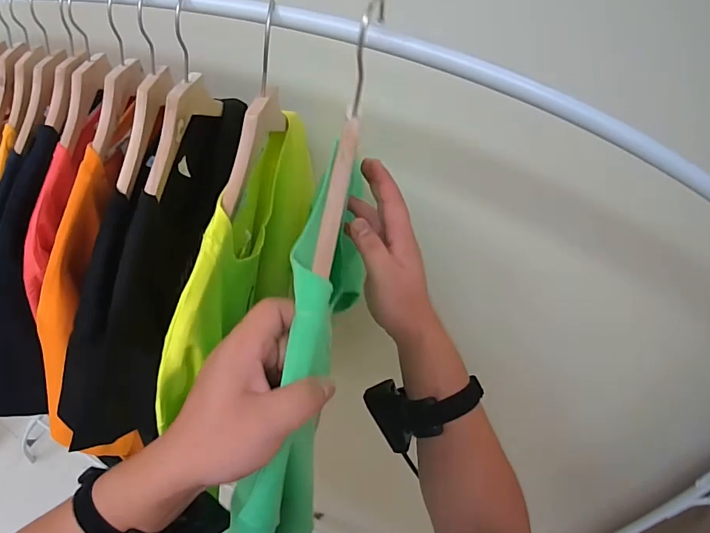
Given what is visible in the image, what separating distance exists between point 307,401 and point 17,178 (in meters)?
0.347

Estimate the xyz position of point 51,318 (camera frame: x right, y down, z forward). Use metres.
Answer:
(-0.266, 0.046, 0.362)

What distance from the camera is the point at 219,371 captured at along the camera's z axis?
0.253 metres

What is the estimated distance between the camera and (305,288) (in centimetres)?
28.2

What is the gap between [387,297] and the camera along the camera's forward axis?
397mm

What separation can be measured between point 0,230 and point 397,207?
14.03 inches

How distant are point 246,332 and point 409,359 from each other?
0.631ft

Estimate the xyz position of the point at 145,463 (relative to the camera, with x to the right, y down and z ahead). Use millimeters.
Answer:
(-115, 114, 239)

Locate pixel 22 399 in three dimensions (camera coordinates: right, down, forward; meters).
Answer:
(-0.371, 0.155, 0.436)

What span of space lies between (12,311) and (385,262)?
356 millimetres

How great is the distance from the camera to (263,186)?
0.494 m

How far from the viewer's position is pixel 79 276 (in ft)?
1.187

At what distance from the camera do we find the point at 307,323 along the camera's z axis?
0.272 meters

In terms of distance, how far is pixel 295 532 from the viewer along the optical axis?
0.387 meters

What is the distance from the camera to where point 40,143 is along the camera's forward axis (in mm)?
381

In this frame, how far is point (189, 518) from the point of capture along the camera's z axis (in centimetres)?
27.9
